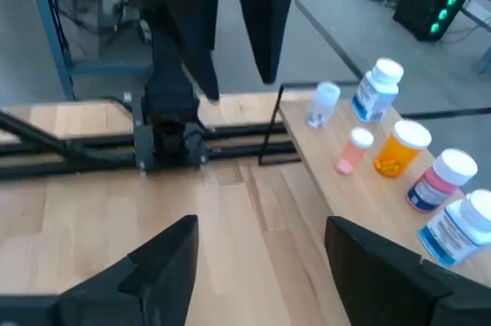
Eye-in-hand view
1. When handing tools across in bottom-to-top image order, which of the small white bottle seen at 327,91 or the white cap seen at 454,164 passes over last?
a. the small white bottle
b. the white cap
a.
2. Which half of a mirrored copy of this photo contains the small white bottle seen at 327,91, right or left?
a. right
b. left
b.
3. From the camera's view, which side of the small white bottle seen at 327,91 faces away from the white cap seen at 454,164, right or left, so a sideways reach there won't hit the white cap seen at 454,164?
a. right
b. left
b.
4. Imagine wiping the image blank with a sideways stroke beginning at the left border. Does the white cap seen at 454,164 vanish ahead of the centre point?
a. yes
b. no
b.
